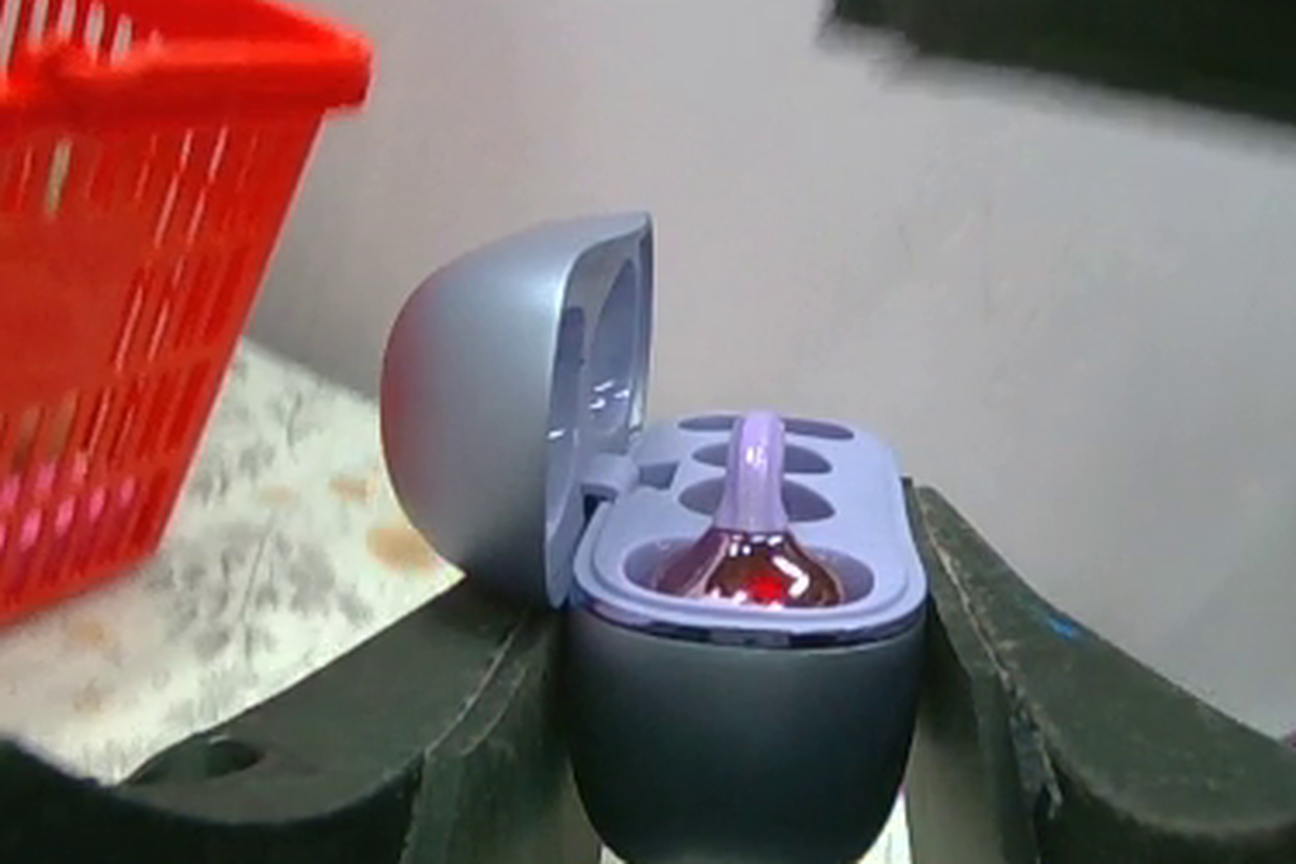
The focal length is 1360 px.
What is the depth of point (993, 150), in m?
0.682
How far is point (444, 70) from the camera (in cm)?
75.0
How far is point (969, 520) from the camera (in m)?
0.742
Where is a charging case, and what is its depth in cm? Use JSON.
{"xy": [737, 734], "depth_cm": 9.5}
